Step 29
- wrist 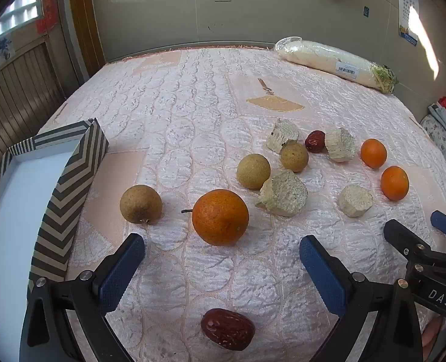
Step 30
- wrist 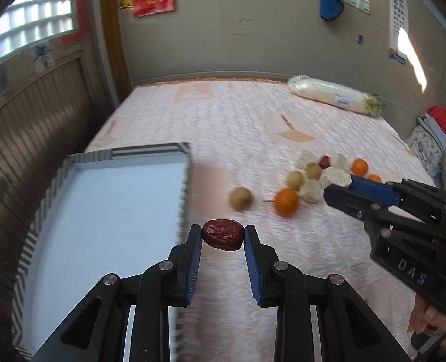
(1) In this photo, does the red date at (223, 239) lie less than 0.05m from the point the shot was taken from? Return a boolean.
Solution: False
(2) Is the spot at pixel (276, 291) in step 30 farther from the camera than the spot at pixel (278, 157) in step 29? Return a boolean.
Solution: False
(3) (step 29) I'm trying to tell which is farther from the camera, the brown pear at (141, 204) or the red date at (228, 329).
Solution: brown pear
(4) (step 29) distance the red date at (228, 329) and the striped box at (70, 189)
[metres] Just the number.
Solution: 0.141
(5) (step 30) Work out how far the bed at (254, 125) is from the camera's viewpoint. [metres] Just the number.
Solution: 0.349
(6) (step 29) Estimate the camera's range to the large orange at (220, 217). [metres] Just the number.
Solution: 0.093
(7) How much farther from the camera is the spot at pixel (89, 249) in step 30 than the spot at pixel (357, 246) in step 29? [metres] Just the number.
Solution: 0.067
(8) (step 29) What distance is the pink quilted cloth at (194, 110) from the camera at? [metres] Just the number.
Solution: 0.202
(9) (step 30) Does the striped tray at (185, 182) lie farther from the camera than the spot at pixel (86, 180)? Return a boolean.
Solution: False
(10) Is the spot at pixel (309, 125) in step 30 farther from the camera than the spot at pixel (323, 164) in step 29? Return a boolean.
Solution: True
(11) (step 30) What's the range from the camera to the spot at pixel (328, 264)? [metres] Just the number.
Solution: 0.166
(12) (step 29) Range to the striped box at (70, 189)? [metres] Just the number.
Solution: 0.107
